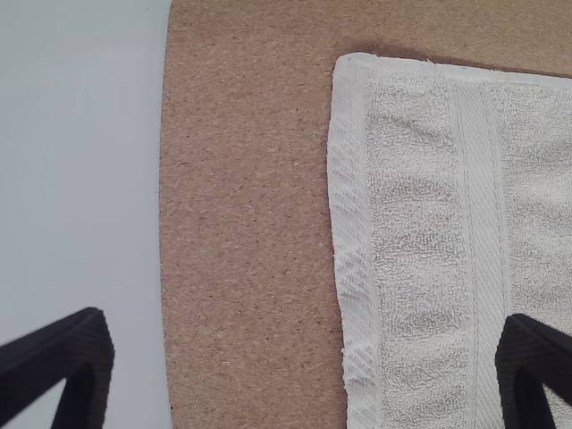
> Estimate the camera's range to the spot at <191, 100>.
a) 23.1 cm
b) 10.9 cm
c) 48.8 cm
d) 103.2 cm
a
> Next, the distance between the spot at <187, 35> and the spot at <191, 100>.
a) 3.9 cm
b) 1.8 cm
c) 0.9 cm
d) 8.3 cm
a
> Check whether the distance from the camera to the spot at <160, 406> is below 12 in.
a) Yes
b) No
a
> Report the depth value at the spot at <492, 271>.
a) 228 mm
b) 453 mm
a
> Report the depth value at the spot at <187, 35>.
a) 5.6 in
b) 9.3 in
b
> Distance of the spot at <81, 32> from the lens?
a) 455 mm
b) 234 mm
b
